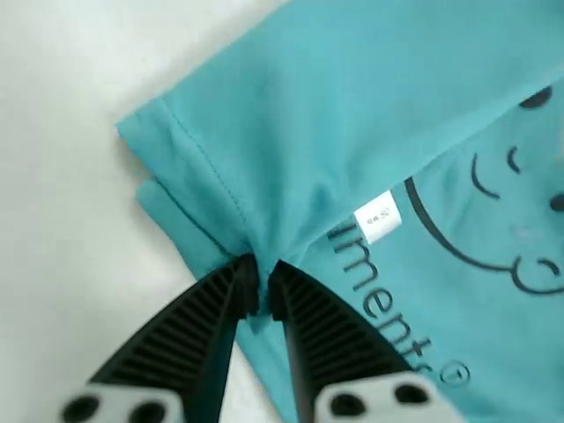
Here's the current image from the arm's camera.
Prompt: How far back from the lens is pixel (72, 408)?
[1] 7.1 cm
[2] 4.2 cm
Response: [1]

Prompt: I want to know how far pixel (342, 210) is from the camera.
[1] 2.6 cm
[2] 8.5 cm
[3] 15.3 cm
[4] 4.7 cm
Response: [3]

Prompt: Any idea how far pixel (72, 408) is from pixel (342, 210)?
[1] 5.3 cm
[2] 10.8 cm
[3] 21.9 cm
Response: [2]

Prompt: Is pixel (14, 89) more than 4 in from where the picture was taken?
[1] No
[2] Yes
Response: [2]

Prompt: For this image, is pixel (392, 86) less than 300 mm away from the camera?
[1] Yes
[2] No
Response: [1]

